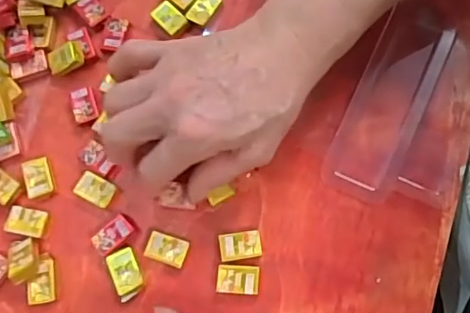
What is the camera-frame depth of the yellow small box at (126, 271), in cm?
33.1
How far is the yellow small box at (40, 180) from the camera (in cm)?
35.3
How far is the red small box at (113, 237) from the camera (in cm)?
34.0
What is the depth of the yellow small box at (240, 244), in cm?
33.6
